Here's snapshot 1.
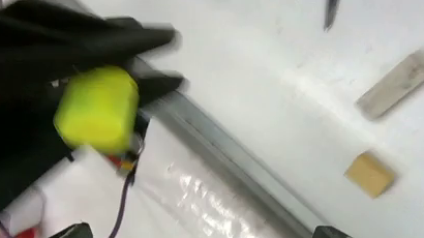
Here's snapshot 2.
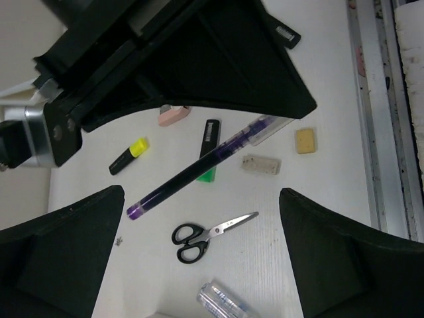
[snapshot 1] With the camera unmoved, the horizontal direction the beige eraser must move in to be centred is left.
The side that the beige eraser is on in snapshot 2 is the right.
